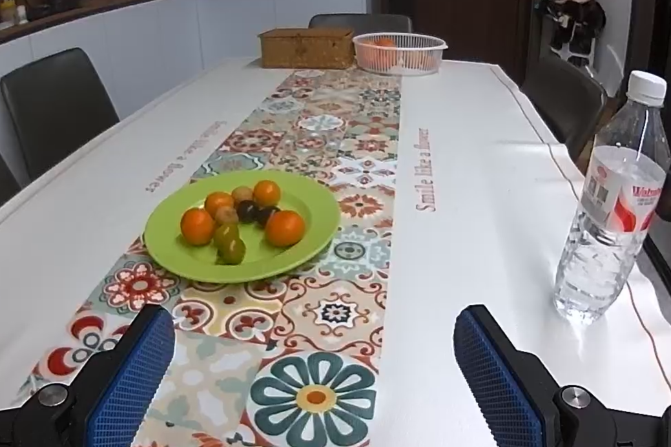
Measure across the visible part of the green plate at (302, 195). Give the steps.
Actual size ≈ 21.8 cm
Edge pixels: (144, 239), (340, 214)
Size in the image = √((340 − 144)² + (239 − 214)²) = 198 px
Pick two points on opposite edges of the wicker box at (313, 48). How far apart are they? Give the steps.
Actual size ≈ 26.0 cm
Edge pixels: (261, 48), (353, 48)
Size in the image = 353 − 261 = 92 px
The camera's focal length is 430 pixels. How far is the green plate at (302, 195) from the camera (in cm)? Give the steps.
Distance from the camera = focal length × actual size ÷ size in the image = 430 × 21.8 ÷ 198 = 47.3 cm
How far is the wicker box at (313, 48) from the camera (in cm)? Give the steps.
Distance from the camera = focal length × actual size ÷ size in the image = 430 × 26.0 ÷ 92 = 121.5 cm
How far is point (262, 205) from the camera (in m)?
0.51
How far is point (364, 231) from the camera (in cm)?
47.3
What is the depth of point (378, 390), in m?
0.29
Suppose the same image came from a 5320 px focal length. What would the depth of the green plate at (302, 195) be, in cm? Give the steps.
Distance from the camera = focal length × actual size ÷ size in the image = 5320 × 21.8 ÷ 198 = 585.7 cm
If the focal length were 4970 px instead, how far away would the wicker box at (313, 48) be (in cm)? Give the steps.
Distance from the camera = focal length × actual size ÷ size in the image = 4970 × 26.0 ÷ 92 = 1404.6 cm
